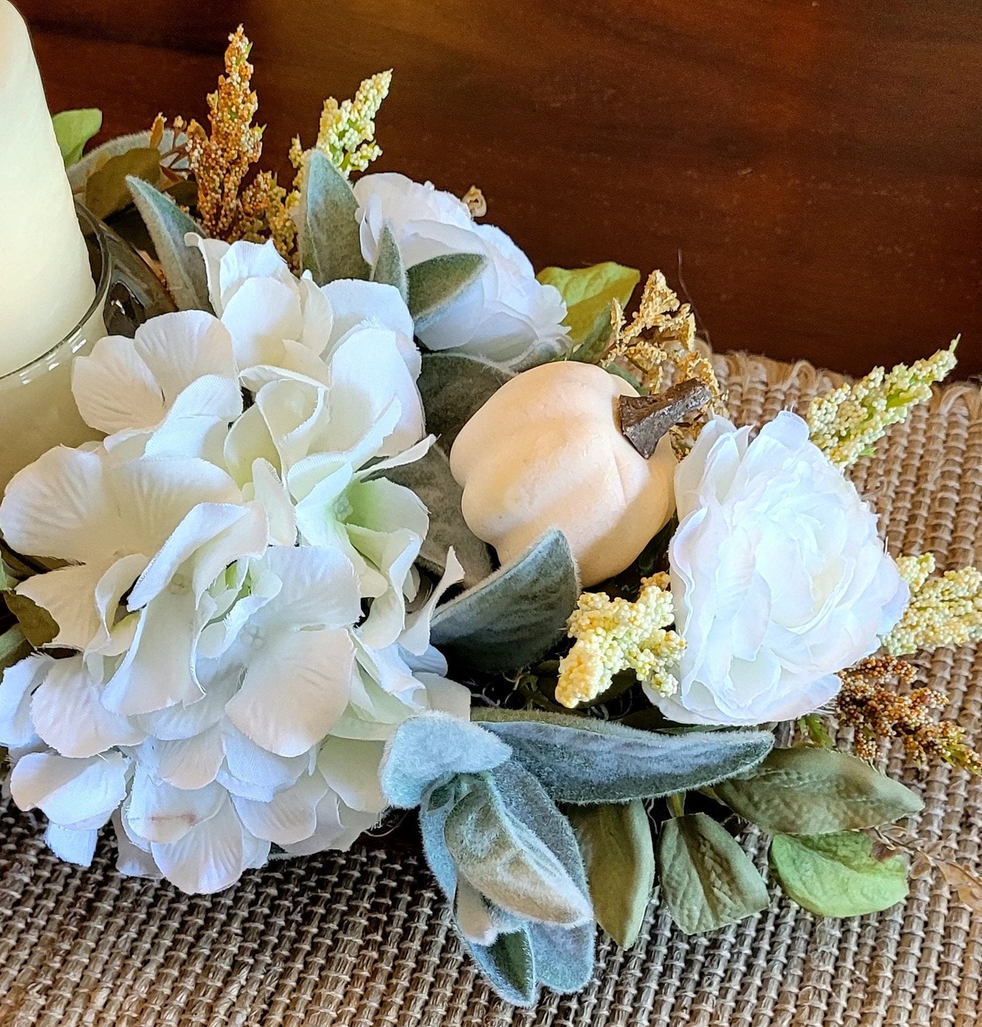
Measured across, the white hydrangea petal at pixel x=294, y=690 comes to 3.8 cm.
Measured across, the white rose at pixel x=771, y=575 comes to 8.4 cm.
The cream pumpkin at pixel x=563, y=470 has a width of 6.1 cm.
